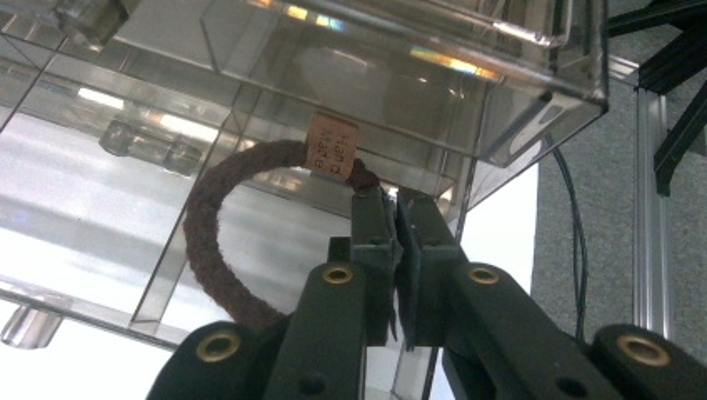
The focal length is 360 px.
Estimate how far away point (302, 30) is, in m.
0.073
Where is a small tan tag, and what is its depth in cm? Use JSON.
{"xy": [332, 132], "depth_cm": 9.5}
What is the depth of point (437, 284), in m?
0.077
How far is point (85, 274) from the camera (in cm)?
13.8
